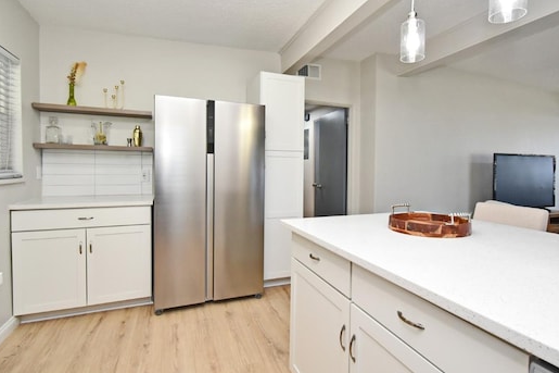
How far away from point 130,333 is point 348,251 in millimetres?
2019

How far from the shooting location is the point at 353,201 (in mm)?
3890

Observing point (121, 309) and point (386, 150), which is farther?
point (386, 150)

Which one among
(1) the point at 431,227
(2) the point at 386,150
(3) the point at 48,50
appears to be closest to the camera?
(1) the point at 431,227

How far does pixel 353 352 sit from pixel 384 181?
277 cm

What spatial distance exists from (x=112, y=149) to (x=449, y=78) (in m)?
4.15

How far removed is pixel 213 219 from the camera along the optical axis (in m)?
2.77

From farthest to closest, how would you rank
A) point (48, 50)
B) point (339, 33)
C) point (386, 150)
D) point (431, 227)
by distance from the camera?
point (386, 150)
point (48, 50)
point (339, 33)
point (431, 227)

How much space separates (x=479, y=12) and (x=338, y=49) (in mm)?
1390

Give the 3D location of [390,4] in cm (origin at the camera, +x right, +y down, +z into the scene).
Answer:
(75, -123, 201)

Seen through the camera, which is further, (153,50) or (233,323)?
(153,50)

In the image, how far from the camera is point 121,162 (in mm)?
3189

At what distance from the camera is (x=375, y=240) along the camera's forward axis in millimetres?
1299

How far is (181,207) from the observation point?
2.68m

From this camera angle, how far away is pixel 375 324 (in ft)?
3.38

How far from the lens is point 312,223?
1.70 metres

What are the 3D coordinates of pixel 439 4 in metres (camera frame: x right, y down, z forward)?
(1.31, -1.48, 2.40)

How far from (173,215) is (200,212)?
0.22 metres

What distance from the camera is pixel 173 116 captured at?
8.57 feet

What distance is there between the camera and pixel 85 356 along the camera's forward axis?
211 cm

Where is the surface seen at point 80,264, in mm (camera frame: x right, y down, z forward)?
(-1567, 617, 2589)

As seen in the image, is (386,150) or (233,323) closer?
(233,323)

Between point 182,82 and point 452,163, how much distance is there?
3539mm
